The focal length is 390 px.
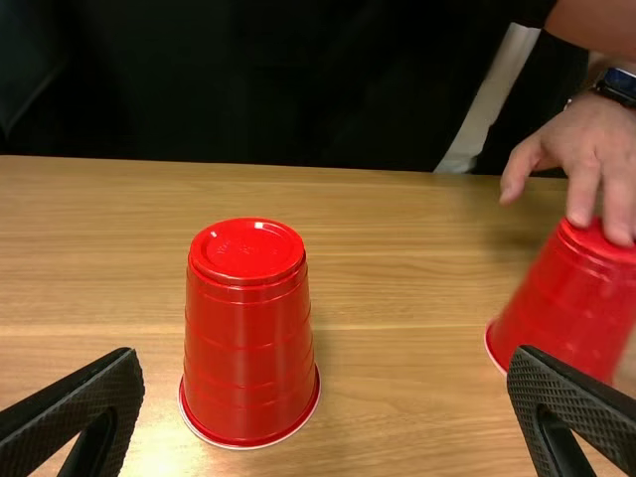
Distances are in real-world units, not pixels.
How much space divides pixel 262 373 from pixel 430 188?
0.45 meters

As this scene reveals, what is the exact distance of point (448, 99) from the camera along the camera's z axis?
0.61 meters

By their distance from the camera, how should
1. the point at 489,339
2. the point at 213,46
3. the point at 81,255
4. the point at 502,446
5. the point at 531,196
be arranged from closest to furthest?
the point at 502,446 → the point at 489,339 → the point at 81,255 → the point at 213,46 → the point at 531,196

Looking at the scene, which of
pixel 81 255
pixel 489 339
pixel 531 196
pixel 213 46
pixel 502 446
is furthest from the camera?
pixel 531 196

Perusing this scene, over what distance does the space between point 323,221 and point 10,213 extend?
352 millimetres

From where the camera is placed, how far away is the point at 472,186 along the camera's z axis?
0.61m

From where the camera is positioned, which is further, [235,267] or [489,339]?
[489,339]

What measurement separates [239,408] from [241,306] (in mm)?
67

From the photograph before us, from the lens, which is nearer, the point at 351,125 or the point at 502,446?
the point at 502,446

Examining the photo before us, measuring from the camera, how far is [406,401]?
0.27 metres

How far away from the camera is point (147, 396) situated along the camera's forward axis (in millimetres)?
253

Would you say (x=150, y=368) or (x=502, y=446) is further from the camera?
(x=150, y=368)

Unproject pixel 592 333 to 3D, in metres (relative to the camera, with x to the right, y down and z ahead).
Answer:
(0.171, 0.061, 0.242)

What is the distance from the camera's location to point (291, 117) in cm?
61.7

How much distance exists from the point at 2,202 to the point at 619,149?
608 millimetres

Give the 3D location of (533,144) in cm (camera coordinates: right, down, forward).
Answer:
(17.9, -7.8, 32.6)

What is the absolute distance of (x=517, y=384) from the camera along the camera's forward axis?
0.08 meters

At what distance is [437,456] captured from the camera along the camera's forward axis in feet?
0.77

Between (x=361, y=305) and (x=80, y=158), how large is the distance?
1.611 feet

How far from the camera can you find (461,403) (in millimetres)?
268

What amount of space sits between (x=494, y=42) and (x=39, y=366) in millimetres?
665

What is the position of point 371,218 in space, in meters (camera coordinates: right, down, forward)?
(0.063, -0.023, 0.491)

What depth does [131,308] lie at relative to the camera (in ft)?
1.05
